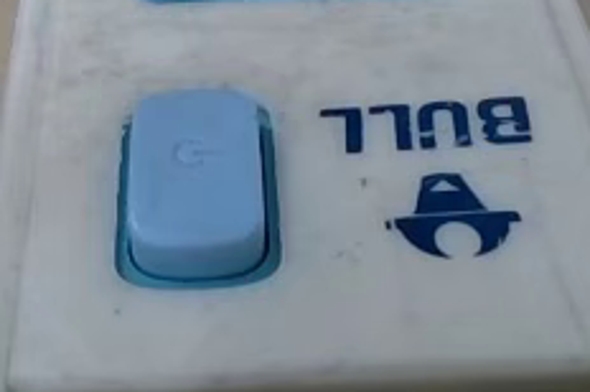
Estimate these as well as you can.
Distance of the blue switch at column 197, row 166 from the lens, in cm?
7.8 cm
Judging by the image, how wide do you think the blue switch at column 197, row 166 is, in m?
0.011 m
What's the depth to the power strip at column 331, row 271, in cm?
7.5 cm
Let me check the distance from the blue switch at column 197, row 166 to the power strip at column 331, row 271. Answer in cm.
1.3 cm
